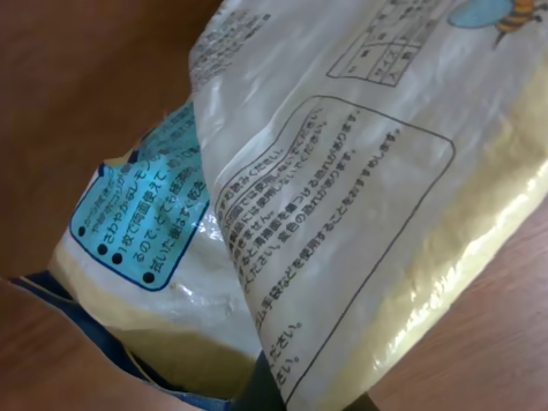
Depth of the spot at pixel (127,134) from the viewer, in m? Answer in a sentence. Measured from the camera, the spot at pixel (127,134) is 0.190 m away.
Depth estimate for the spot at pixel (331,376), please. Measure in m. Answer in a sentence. The distance between the lens and the spot at pixel (331,376) is 0.060 m.
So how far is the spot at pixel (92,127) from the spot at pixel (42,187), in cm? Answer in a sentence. Measured point to point, the spot at pixel (92,127) and the spot at pixel (42,187) are 4.2 cm apart.
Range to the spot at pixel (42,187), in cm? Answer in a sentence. The distance between the lens and the spot at pixel (42,187) is 19.9 cm.
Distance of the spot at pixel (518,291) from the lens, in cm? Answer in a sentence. The spot at pixel (518,291) lies at roughly 17.8 cm from the camera.
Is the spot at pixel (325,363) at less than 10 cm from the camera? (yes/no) yes
